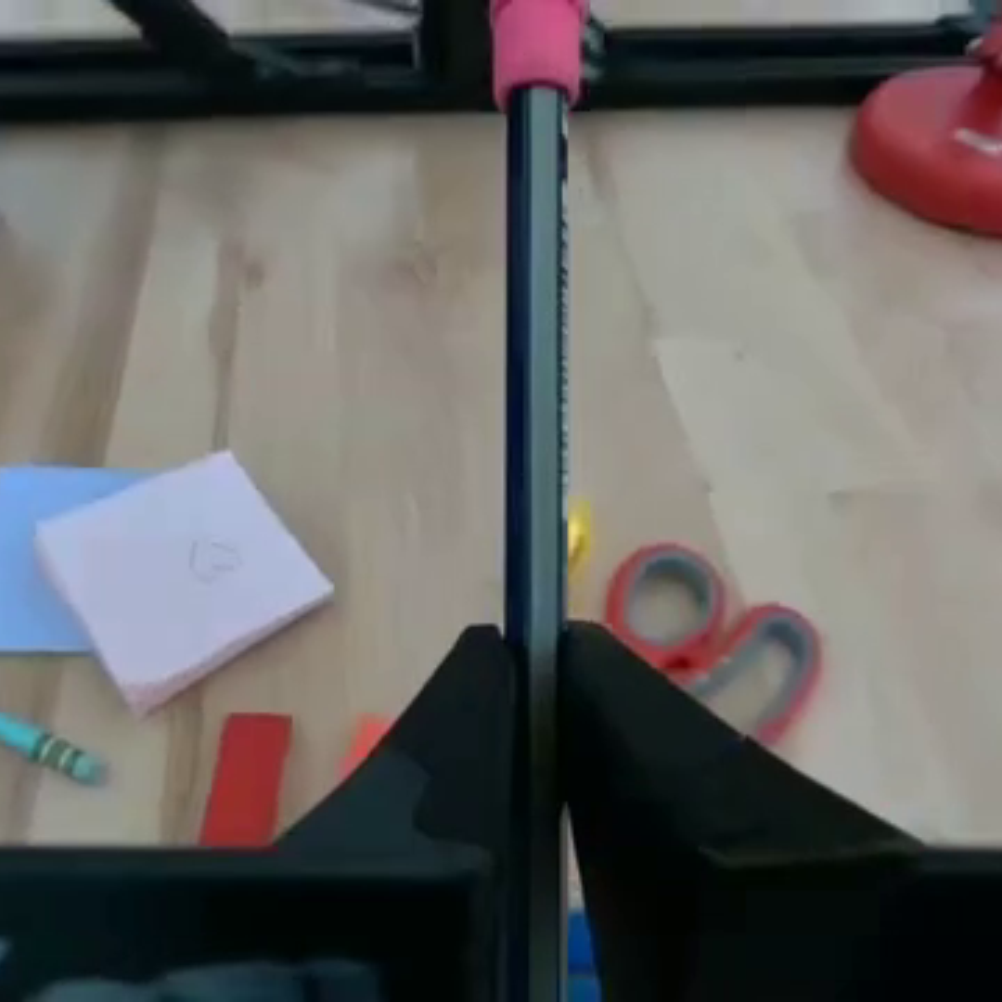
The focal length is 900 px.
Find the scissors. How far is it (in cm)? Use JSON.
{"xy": [708, 655], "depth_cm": 29.5}
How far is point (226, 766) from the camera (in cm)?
27.1
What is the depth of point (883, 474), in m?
0.358
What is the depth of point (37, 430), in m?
0.366
